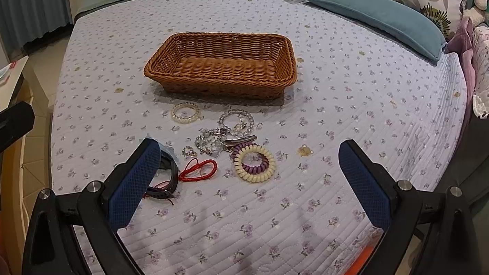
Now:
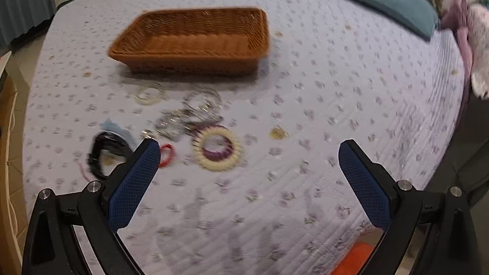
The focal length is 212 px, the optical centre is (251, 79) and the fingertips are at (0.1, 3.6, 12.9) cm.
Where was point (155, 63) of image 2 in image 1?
[190, 85]
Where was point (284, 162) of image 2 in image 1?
[311, 176]
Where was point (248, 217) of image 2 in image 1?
[282, 221]
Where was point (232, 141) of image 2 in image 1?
[267, 157]
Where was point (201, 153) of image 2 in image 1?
[241, 168]
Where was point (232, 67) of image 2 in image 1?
[262, 92]
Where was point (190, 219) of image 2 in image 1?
[232, 224]
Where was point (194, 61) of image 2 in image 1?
[227, 85]
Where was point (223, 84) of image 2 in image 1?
[254, 106]
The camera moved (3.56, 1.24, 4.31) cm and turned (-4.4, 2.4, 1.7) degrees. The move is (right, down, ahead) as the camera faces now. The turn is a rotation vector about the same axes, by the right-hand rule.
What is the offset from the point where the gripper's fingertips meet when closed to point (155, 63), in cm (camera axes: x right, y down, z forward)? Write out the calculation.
In image 1: (190, 85)
Lens distortion: too large to triangulate
Depth by eye ≈ 32.7 cm
Right of the camera ≈ -15.9 cm
Down from the camera ≈ -2.7 cm
From the fingertips = (right, down, depth) - fingertips = (-15.9, -2.7, 32.7) - (0.1, 3.6, 12.9) = (-16.0, -6.3, 19.8) cm
Between the fingers? no
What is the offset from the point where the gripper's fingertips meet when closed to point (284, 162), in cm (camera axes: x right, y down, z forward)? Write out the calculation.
In image 1: (311, 176)
Lens distortion: too large to triangulate
Depth by eye ≈ 23.1 cm
Right of the camera ≈ 3.9 cm
Down from the camera ≈ 9.6 cm
From the fingertips = (right, down, depth) - fingertips = (3.9, 9.6, 23.1) - (0.1, 3.6, 12.9) = (3.8, 6.0, 10.2) cm
Between the fingers? no
